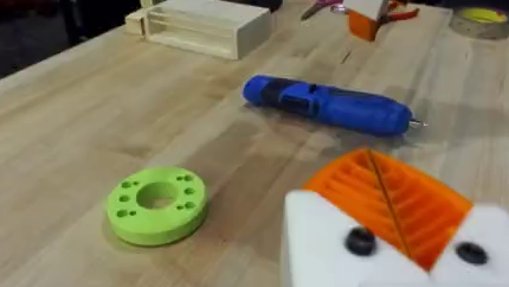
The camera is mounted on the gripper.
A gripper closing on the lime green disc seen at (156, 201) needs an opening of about 9 centimeters.
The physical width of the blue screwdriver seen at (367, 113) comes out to 4 centimeters.
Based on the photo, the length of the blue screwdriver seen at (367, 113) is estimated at 23 centimeters.
